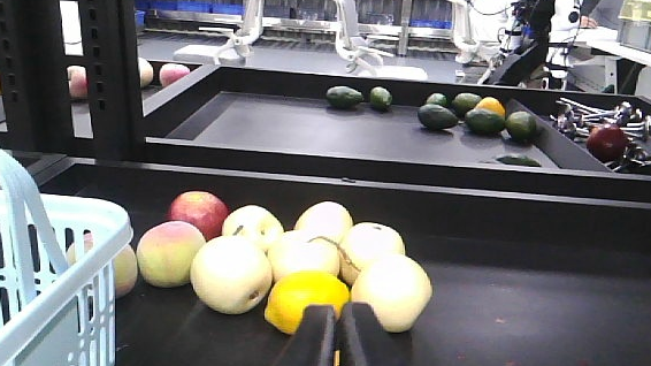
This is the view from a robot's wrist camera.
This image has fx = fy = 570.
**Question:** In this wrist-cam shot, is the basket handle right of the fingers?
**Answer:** nope

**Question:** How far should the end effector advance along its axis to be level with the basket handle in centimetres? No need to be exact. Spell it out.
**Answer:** twenty-two centimetres

